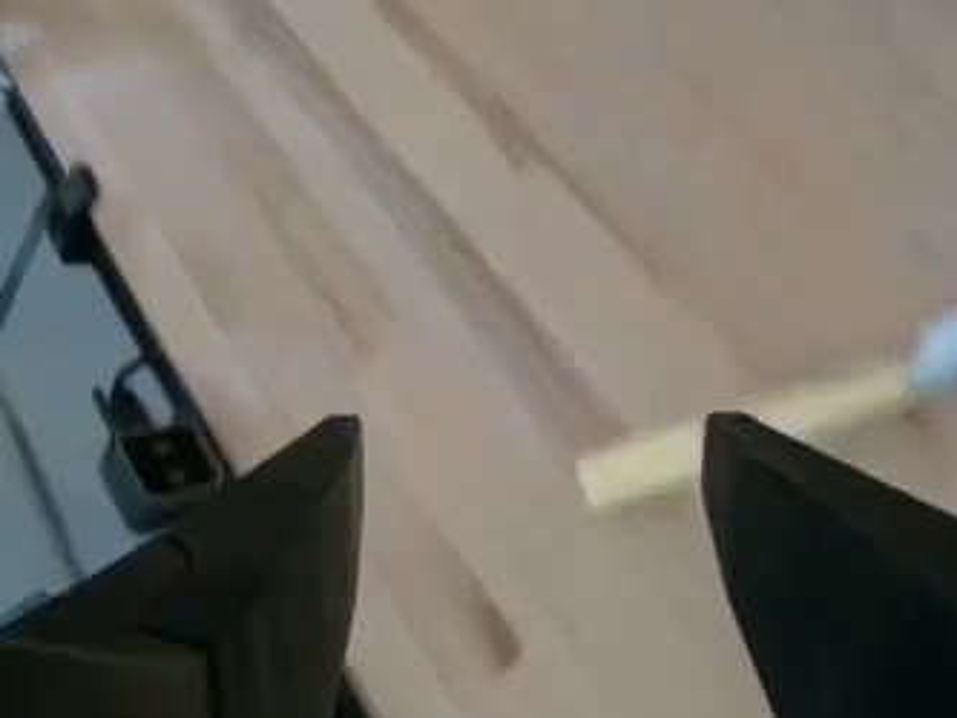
Operator: Is 80mm more than the distance from the fingertips to the pale yellow handle? Return a boolean.
Robot: false
